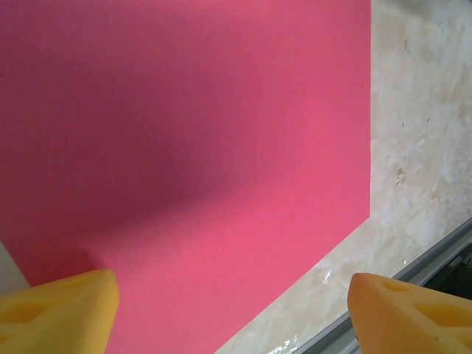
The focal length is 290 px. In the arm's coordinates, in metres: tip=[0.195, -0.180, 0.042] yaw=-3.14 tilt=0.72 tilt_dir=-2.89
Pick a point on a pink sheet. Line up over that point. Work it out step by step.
Pink sheet: at (186, 139)
Going straight down, the gripper lands at: (182, 246)
Offset right in the image ≈ 0.004 m
Offset up in the image ≈ 0.042 m
Image right, in the arm's axes = (cos(yaw), sin(yaw)) = (cos(-3.14), sin(-3.14)) = (-1.000, -0.002)
Image up, in the arm's axes = (-sin(yaw), cos(yaw)) = (0.002, -1.000)
Move = offset right × image right + offset up × image up = 0.004 × (-1.000, -0.002) + 0.042 × (0.002, -1.000) = (-0.004, -0.042) m
New position = tip + move = (0.195, -0.180) + (-0.004, -0.042) = (0.191, -0.222) m
Distance to move = √((-0.004)² + (-0.042)²) = 0.042 m
Already lined up (within 0.02 m)? 0.042 ≥ 0.02, so no
